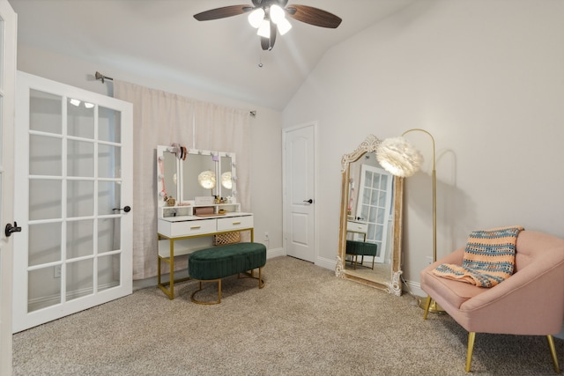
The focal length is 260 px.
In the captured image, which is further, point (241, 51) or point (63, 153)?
point (241, 51)

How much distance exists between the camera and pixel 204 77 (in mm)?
3291

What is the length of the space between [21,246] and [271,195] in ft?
9.52

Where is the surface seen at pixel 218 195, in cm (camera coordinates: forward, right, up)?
(346, -86, -9)

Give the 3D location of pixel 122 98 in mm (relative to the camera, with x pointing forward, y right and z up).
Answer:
(2773, -1719, 966)

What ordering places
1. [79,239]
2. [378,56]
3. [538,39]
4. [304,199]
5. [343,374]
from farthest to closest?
[304,199], [378,56], [79,239], [538,39], [343,374]

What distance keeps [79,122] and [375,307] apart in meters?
3.28

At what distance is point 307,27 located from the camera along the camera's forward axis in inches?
122

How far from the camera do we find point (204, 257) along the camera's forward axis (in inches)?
101

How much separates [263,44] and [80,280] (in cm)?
276

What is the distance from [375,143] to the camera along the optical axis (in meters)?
3.00

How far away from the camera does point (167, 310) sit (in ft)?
7.89

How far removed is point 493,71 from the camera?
224 centimetres

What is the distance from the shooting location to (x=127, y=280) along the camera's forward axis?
2.71 meters

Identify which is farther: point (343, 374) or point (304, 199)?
point (304, 199)

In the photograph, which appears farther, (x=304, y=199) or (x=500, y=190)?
(x=304, y=199)

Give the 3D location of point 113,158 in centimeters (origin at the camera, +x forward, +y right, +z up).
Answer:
(265, -173, 30)

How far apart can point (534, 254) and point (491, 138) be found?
103 centimetres

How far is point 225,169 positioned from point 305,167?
121 cm

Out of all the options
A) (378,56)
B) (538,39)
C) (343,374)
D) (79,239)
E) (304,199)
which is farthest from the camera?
(304,199)

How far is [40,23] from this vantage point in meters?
2.20

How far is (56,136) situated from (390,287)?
3.50m

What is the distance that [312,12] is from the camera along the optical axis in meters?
1.93
